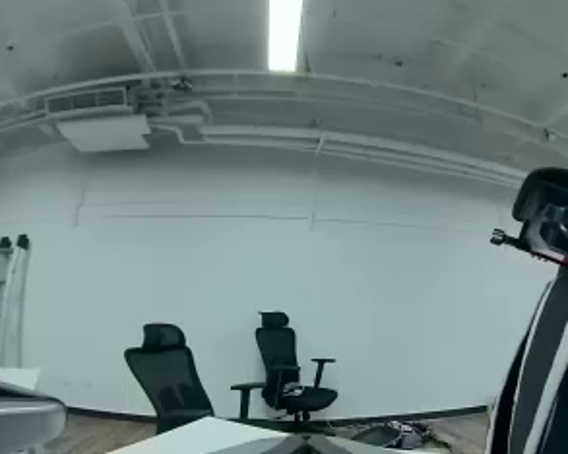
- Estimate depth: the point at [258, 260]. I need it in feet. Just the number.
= 9.5
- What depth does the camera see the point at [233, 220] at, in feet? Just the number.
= 9.8
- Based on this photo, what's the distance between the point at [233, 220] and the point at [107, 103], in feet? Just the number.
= 5.4
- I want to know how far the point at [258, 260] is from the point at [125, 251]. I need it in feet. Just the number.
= 4.6
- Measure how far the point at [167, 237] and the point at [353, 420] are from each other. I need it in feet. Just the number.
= 8.7
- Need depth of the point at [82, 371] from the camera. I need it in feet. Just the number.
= 8.0
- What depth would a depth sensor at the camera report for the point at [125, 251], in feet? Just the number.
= 9.4
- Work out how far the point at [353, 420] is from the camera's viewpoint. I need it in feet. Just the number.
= 8.0
